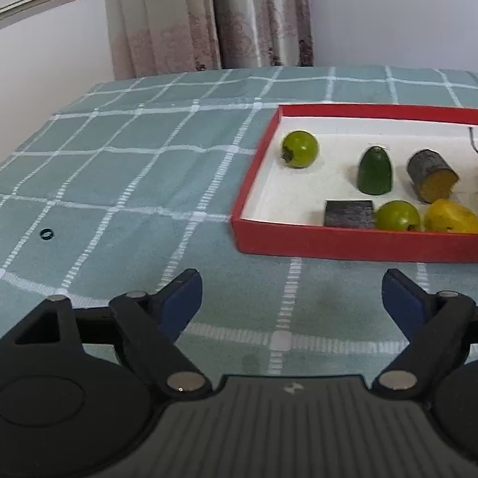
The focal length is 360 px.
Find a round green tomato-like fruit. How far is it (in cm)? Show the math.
Location: (300, 145)
Opposite edges: (300, 130), (300, 168)
Size in pixels = 168 − 130 = 38 px
Real size ≈ 3.5 cm
Depth = focal length × real size ÷ size in pixels = 360 × 3.5 ÷ 38 = 33.2 cm
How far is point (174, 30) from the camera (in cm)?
74.7
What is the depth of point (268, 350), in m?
0.20
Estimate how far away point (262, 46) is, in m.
0.88
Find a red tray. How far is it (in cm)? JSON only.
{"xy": [267, 228], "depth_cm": 23.9}
